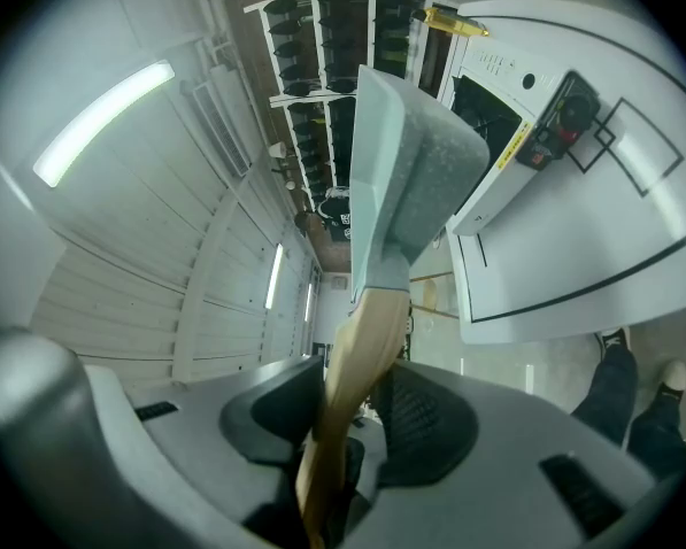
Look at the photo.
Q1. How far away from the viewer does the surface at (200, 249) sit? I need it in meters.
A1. ~1.75m

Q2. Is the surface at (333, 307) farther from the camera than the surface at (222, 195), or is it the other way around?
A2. The surface at (333, 307)

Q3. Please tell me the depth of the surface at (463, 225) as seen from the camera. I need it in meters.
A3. ~0.30m

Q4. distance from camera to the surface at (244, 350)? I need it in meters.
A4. ~2.69m

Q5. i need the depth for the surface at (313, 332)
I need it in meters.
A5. ~4.47m

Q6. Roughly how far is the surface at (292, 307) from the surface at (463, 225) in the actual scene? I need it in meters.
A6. ~4.81m

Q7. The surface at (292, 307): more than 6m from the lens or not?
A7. No

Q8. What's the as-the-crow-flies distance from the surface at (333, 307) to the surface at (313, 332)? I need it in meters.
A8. ~0.89m

